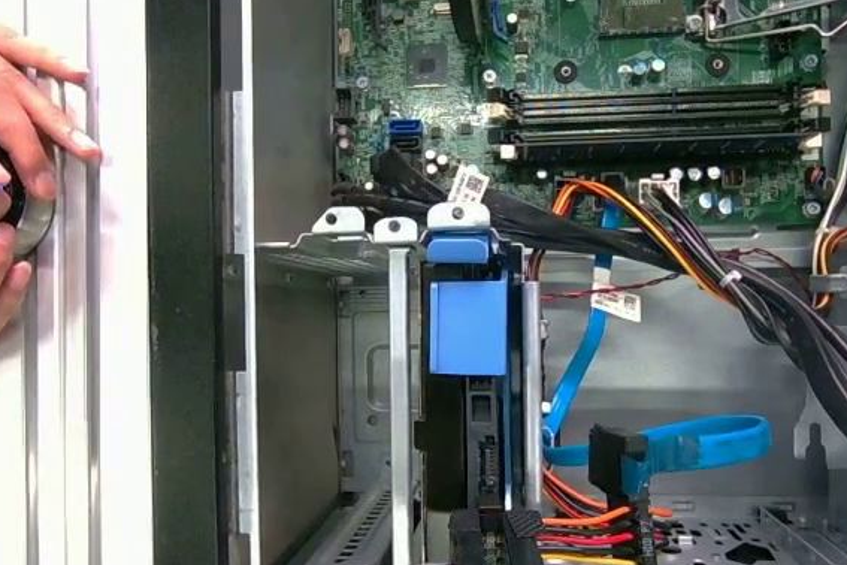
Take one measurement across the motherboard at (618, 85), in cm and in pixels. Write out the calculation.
Real span ~ 23.9 cm
Endpoints: (336, 85), (822, 85)
Span in pixels = 822 - 336 = 486 px
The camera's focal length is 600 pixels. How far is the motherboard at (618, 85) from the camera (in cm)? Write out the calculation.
Distance = focal length * real span / span in pixels = 600 * 23.9 / 486 = 29.5 cm
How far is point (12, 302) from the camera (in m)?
0.333
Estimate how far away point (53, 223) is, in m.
0.350
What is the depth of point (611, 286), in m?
0.255
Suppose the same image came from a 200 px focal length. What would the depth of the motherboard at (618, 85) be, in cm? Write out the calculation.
Distance = focal length * real span / span in pixels = 200 * 23.9 / 486 = 9.8 cm
